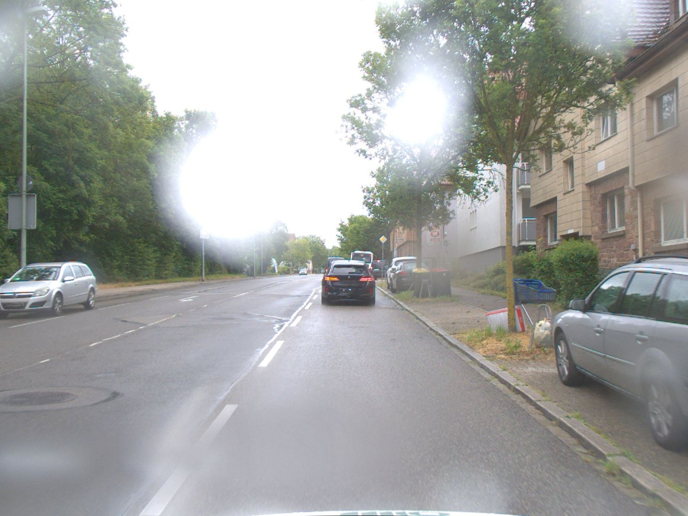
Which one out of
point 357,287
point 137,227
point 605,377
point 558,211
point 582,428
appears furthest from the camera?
point 137,227

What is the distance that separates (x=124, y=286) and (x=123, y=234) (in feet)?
15.8

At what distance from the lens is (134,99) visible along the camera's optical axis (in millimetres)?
34320

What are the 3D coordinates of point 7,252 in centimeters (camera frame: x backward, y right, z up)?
(-3070, -1471, 22)

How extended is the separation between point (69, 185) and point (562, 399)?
31782mm

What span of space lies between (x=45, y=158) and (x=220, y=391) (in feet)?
109

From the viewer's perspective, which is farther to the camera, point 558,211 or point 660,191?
point 558,211

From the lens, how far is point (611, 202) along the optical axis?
21.7 m

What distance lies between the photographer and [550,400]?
7.51 m

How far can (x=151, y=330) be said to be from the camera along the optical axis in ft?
49.2

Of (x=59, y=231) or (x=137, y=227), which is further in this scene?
(x=137, y=227)

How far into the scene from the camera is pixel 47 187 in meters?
31.9

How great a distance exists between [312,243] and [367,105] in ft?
26.8

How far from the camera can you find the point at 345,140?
98.6 ft

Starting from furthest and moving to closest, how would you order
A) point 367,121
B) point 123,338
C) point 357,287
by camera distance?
point 367,121, point 357,287, point 123,338

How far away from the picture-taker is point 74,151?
34.7 m

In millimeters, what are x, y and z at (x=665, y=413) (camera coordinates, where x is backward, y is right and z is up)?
(-5609, 2622, -1207)

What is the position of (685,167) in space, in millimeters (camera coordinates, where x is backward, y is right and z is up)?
(-16163, 8046, 2044)

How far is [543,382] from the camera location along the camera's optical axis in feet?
27.9

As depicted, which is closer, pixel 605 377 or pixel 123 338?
pixel 605 377

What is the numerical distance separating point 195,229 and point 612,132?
1588 inches

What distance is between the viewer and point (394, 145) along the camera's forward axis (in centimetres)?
2796

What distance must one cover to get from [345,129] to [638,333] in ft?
81.3
